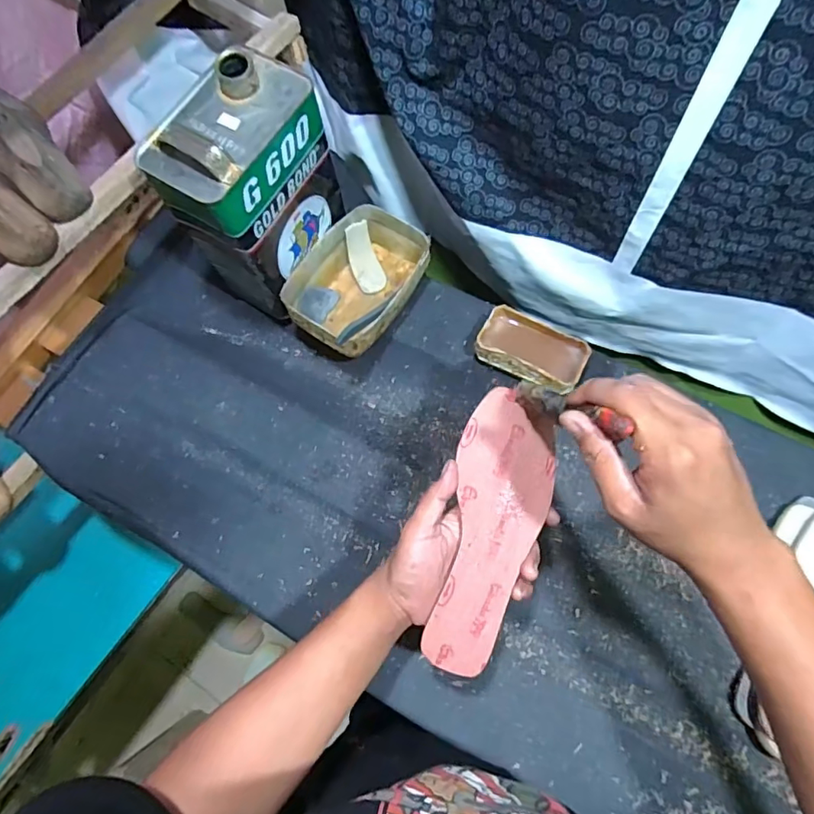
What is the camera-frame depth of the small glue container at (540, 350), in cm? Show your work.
Edge pixels: (481, 328), (582, 374)
Real size across the line of sight: about 13.4 cm
Apparent size = sqrt((582 - 481)^2 + (374 - 328)^2) = 111 px
Focal length: about 520 px
Depth = focal length * real size / apparent size = 520 * 13.4 / 111 = 62.8 cm
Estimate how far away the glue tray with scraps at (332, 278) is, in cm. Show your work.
Edge pixels: (396, 217), (313, 338)
Real size across the line of sight: about 18.4 cm
Apparent size = sqrt((396 - 313)^2 + (338 - 217)^2) = 147 px
Depth = focal length * real size / apparent size = 520 * 18.4 / 147 = 65.1 cm
